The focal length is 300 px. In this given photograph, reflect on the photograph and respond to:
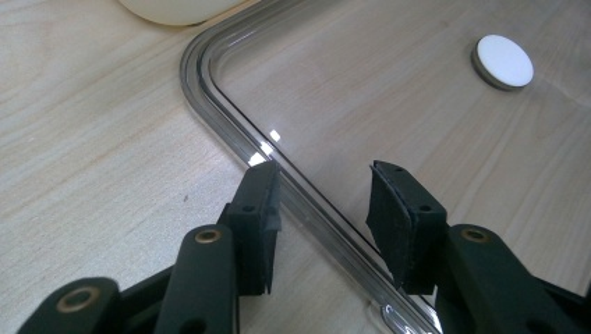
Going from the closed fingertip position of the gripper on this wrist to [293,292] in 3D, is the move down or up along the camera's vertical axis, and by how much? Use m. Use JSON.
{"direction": "down", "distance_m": 0.036}

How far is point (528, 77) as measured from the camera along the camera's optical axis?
16.5cm

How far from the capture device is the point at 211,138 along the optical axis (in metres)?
0.116

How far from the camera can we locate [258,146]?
4.71 inches

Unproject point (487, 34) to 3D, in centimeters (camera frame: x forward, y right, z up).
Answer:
(18.3, 11.8, 8.1)

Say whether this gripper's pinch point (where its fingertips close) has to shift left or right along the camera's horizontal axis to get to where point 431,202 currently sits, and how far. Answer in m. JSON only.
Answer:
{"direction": "right", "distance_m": 0.022}

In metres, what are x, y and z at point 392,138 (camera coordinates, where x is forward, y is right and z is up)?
(0.136, 0.044, 0.013)

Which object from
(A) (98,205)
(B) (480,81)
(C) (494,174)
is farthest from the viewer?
(B) (480,81)

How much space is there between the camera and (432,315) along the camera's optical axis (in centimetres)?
9.4

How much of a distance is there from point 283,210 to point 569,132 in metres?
0.169

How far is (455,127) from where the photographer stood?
147 millimetres

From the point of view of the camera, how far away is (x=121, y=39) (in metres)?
0.124

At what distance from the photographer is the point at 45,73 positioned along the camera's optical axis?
0.365ft

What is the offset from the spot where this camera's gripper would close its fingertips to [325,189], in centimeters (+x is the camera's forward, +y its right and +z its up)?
(0.6, 0.2, -0.3)

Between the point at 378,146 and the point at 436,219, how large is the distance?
6.8 cm

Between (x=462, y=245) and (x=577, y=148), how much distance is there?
0.517 feet

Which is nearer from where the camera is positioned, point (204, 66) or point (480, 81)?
point (204, 66)

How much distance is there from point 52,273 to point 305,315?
0.258 feet

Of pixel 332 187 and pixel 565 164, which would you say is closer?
pixel 332 187

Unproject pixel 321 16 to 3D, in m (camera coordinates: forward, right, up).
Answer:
(0.156, 0.014, 0.078)

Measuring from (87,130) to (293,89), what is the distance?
0.081 metres

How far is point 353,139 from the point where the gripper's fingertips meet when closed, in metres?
0.030

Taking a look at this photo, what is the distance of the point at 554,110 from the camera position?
6.68 inches

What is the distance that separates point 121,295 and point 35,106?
8.8cm

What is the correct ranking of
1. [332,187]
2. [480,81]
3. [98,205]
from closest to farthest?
[98,205] < [332,187] < [480,81]

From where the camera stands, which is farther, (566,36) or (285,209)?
(566,36)

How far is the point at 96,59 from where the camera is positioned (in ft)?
0.388
